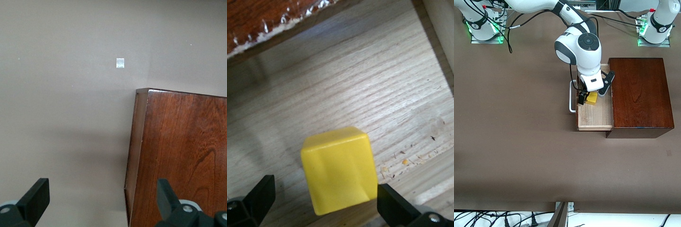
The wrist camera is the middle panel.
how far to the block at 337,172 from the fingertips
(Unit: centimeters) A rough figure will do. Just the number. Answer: 4
